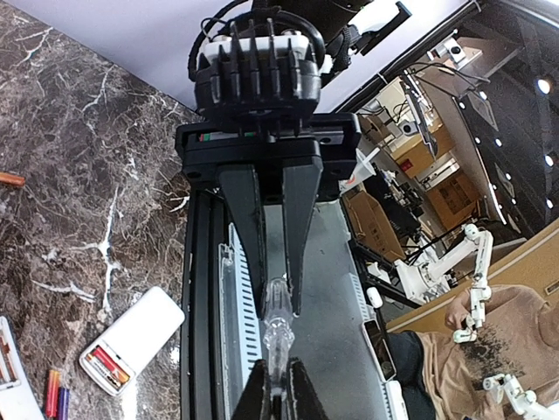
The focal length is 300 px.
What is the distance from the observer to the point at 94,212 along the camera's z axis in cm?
32.9

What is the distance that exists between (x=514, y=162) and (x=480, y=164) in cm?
68.3

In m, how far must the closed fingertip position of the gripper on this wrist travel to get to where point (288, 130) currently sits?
0.12

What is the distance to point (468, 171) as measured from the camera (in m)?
4.33

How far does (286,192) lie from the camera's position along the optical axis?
0.484ft

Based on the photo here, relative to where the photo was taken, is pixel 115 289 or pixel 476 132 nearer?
pixel 115 289

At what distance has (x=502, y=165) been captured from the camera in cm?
401.2

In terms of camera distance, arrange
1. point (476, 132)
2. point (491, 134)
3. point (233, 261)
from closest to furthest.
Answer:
1. point (233, 261)
2. point (491, 134)
3. point (476, 132)

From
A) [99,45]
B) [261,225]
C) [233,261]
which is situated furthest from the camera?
[99,45]

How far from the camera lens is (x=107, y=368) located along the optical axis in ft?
0.75

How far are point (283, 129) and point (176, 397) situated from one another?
0.956 ft

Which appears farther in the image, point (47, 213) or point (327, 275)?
point (327, 275)

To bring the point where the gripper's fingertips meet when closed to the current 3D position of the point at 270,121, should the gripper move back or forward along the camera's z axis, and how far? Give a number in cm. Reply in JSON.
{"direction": "forward", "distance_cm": 5.8}

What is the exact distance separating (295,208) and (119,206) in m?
0.30

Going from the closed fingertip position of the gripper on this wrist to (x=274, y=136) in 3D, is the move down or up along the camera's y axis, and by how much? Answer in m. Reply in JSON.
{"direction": "up", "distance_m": 0.093}

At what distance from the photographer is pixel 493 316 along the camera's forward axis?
0.75 meters

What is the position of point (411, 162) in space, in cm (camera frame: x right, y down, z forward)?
(230.6, -80.3, 454.3)

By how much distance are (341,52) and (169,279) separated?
0.32 metres

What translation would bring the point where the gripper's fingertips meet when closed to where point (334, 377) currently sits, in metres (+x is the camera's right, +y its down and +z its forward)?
(0.108, 0.238, 0.372)

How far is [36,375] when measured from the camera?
0.18m

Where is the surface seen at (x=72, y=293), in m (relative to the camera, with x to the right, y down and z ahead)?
(-0.207, 0.085, 0.254)

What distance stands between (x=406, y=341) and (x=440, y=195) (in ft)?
14.40

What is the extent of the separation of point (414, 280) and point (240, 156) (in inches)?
37.27

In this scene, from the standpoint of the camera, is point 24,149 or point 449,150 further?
point 449,150

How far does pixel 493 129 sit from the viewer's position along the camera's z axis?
3.85 meters

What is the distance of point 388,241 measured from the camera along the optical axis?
2.02 metres

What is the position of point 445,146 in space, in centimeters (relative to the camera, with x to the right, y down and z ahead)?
(304.5, -112.8, 457.1)
